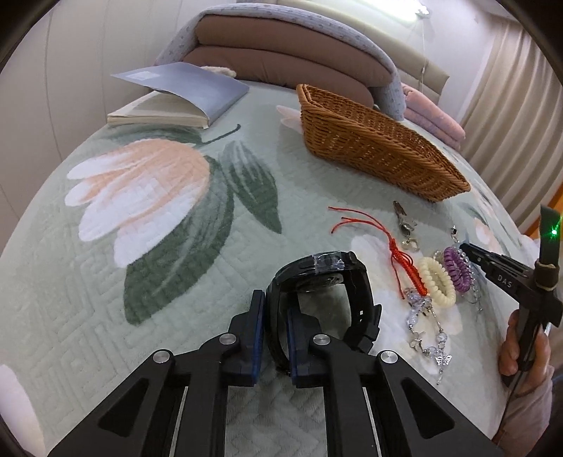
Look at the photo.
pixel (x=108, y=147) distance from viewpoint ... 0.186 meters
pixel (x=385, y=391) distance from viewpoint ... 0.049 meters
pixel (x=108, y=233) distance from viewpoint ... 0.122 meters
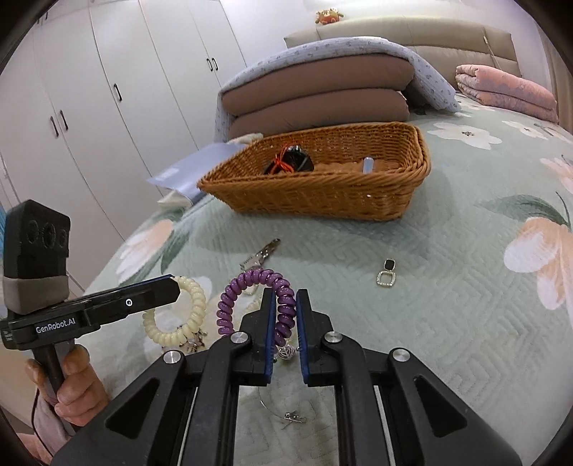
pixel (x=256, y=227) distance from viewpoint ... 0.273 meters
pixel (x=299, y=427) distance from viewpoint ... 0.095 meters
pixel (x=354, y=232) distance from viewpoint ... 0.211 meters
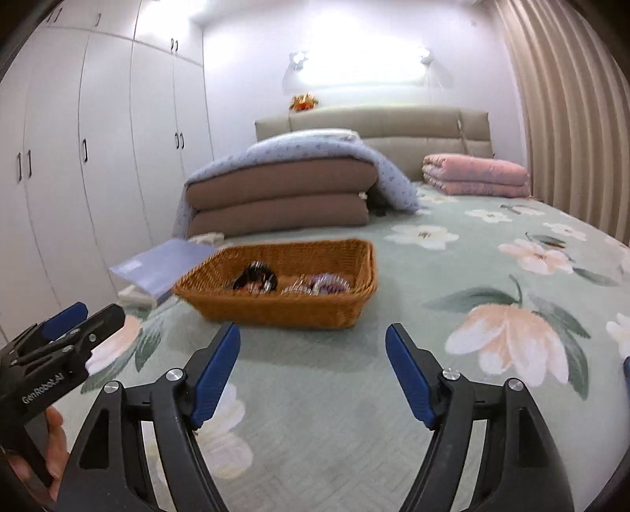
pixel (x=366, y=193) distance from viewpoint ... 0.794 meters
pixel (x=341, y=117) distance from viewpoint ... 1.520 meters
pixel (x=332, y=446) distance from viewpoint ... 0.153 meters
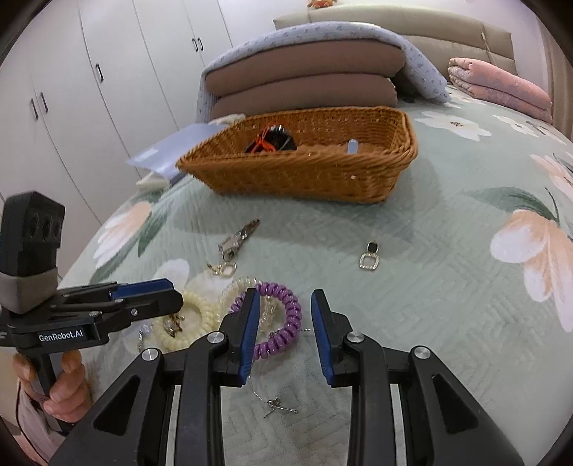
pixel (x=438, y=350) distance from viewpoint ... 0.099 meters
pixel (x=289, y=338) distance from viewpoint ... 0.123 meters
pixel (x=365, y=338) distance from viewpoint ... 0.076 meters
